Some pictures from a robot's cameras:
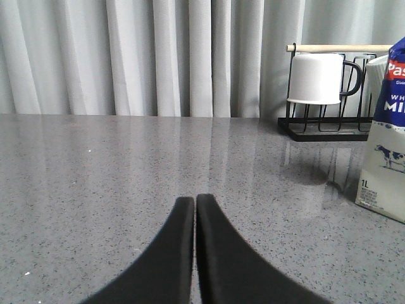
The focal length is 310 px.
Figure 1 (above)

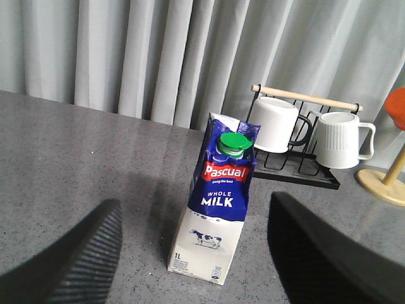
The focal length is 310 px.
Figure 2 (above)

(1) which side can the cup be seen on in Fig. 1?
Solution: right
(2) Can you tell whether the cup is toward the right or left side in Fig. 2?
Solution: right
